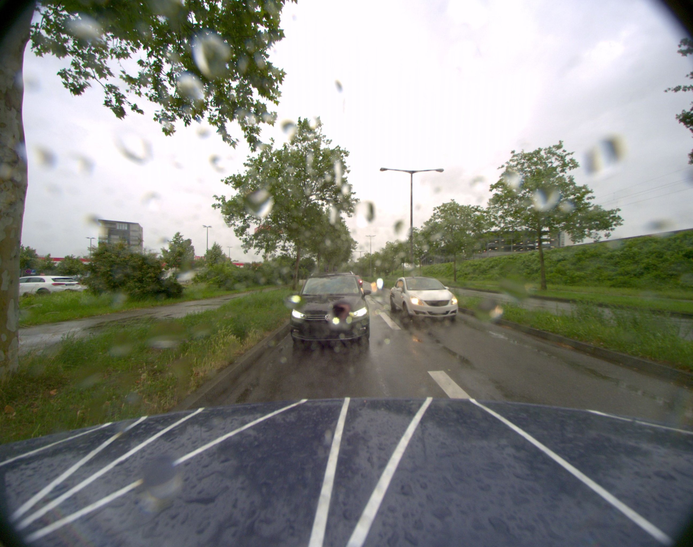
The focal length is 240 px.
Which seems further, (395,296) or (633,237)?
(633,237)

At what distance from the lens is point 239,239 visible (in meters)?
17.2

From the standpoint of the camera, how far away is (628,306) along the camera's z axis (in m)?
11.1

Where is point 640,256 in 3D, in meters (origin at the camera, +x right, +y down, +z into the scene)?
(29.42, -1.99, 24.50)

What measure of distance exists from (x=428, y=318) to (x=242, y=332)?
5.44m

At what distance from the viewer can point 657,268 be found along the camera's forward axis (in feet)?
71.3

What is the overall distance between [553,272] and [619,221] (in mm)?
18654

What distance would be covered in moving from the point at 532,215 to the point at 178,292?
80.8 feet

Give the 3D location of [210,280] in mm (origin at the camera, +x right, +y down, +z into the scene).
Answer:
(-11559, 375, 20528)

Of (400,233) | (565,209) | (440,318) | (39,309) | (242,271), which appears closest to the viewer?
(440,318)

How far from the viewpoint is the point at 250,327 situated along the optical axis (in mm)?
6646

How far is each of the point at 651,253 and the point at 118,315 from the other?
41.6 metres

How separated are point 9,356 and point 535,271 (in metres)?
46.0

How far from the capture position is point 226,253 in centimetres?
3568

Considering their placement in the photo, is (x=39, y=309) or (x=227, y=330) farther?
(x=39, y=309)

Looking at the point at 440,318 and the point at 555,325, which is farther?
the point at 440,318

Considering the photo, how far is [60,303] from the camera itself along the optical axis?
1024 centimetres

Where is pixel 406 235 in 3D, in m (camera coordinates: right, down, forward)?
(11.80, -8.10, 48.70)

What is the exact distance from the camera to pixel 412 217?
19.9 metres

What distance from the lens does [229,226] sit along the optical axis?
44.9ft

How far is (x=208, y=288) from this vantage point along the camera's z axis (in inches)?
792

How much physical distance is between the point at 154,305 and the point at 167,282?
231 centimetres

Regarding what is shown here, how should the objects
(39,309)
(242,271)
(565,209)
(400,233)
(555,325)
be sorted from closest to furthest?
(555,325) < (39,309) < (565,209) < (242,271) < (400,233)
